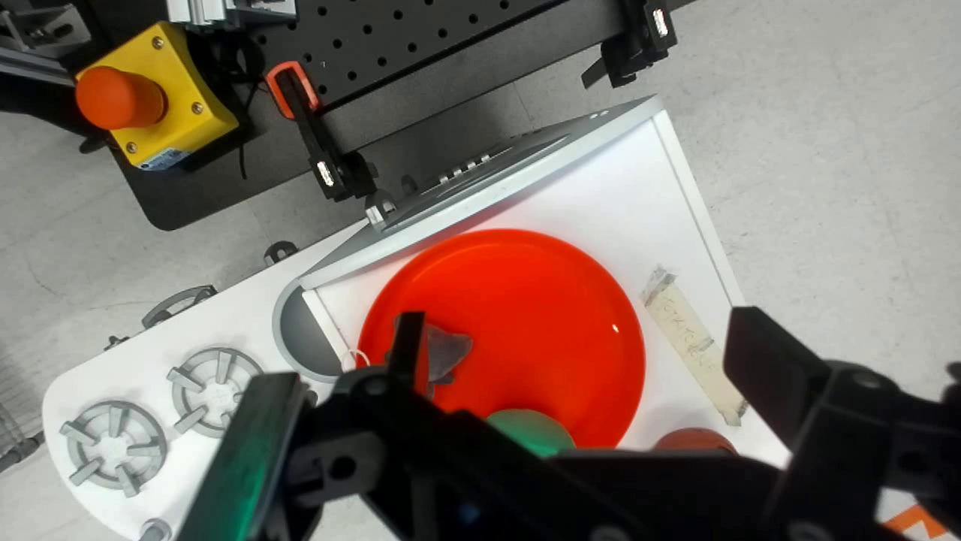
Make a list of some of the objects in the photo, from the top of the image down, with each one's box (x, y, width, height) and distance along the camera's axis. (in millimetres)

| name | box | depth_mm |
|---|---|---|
| reddish brown round object | [75, 66, 90, 63] | 338 |
| red plate | [359, 230, 286, 218] | 358 |
| gray plastic piece | [167, 348, 96, 90] | 754 |
| gray plastic piece | [60, 400, 107, 97] | 768 |
| reddish brown round object | [655, 428, 82, 27] | 370 |

